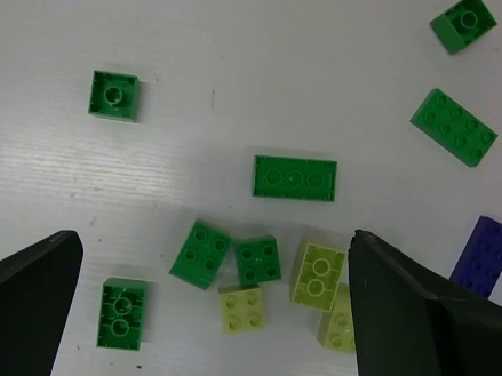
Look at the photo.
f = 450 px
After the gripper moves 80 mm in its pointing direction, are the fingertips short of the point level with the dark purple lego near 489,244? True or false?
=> true
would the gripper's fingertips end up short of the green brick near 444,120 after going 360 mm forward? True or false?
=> false
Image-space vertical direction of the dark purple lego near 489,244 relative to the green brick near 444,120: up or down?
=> down
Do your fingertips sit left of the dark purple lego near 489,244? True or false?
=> true
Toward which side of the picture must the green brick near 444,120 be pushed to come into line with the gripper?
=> left
